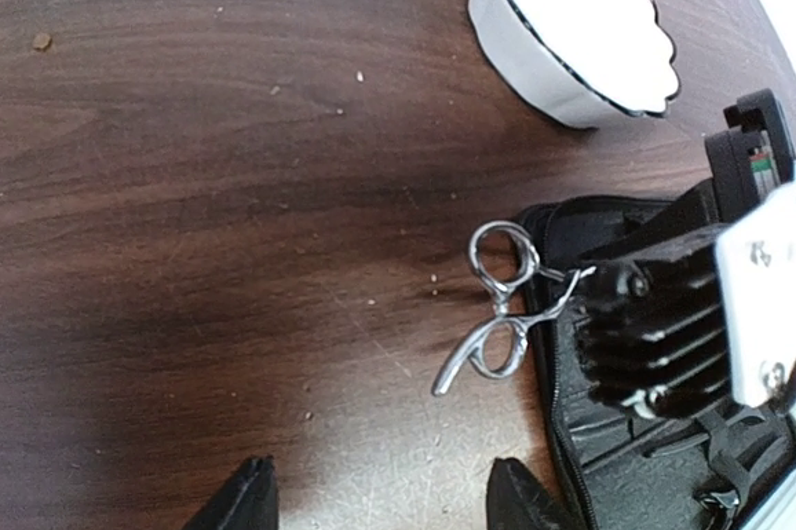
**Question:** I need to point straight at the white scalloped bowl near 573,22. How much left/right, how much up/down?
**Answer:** 94 mm right and 104 mm up.

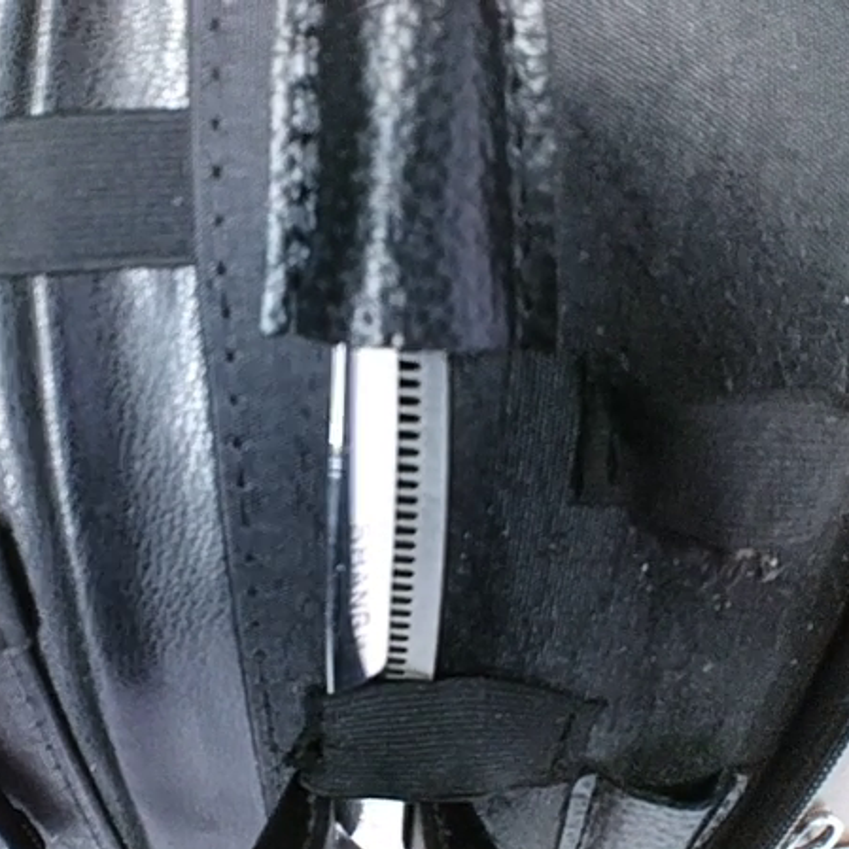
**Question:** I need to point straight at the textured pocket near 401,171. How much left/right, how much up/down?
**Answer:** 2 mm right and 88 mm up.

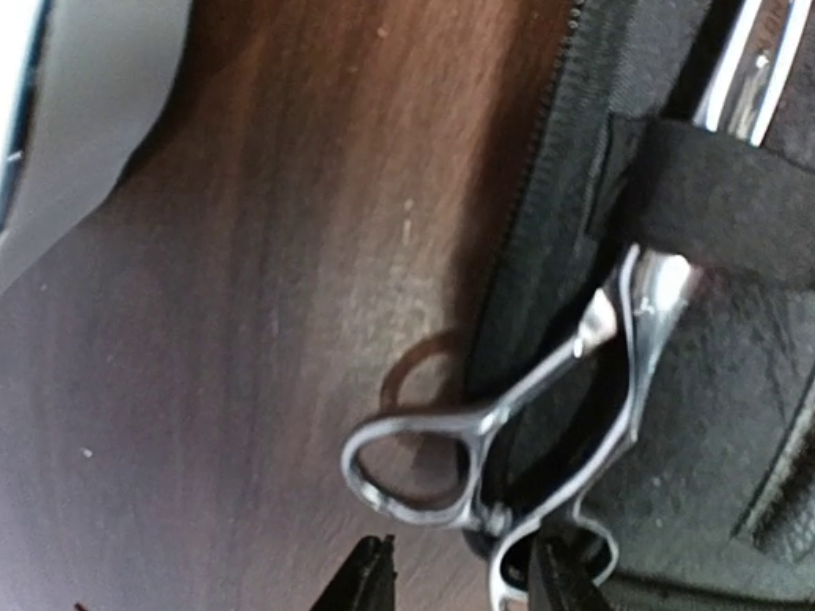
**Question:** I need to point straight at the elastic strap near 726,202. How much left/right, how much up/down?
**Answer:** 37 mm right and 70 mm up.

